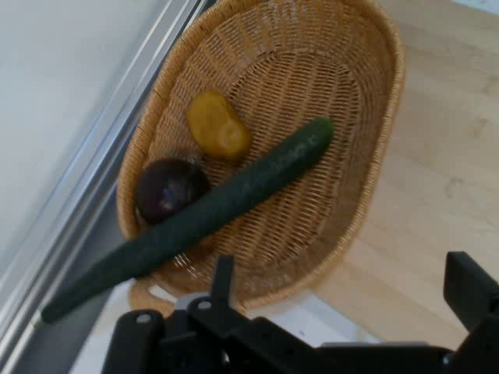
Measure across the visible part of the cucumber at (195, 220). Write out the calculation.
Real size: about 35.5 cm
Edge pixels: (42, 321), (333, 131)
Size in pixels = sqrt((333 - 42)^2 + (321 - 131)^2) = 348 px
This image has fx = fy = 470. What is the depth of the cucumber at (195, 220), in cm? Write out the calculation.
Depth = focal length * real size / size in pixels = 470 * 35.5 / 348 = 47.9 cm
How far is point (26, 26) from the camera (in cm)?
56.5
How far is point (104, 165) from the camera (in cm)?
63.5
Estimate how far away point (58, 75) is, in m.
0.624
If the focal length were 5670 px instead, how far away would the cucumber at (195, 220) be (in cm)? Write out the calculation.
Depth = focal length * real size / size in pixels = 5670 * 35.5 / 348 = 578.4 cm
